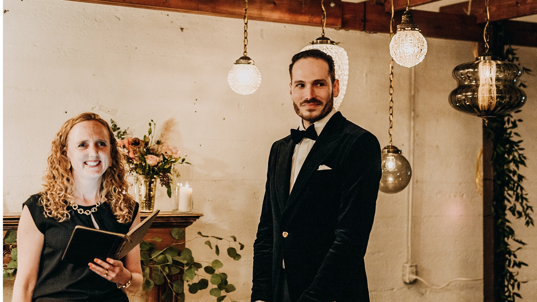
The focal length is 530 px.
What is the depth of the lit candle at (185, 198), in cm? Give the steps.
Endpoints: (187, 185), (186, 212)
Physical size ≈ 15.5 cm
Size in the image = √((187 − 186)² + (212 − 185)²) = 27 px
Depth = focal length × physical size ÷ size in the image = 530 × 15.5 ÷ 27 = 304.3 cm
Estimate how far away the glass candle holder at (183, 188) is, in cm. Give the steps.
Endpoints: (182, 164), (181, 213)
Physical size ≈ 27.8 cm
Size in the image = √((182 − 181)² + (213 − 164)²) = 49 px
Depth = focal length × physical size ÷ size in the image = 530 × 27.8 ÷ 49 = 300.7 cm
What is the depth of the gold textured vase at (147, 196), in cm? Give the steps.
Endpoints: (147, 175), (145, 212)
Physical size ≈ 20.2 cm
Size in the image = √((147 − 145)² + (212 − 175)²) = 37 px
Depth = focal length × physical size ÷ size in the image = 530 × 20.2 ÷ 37 = 289.4 cm
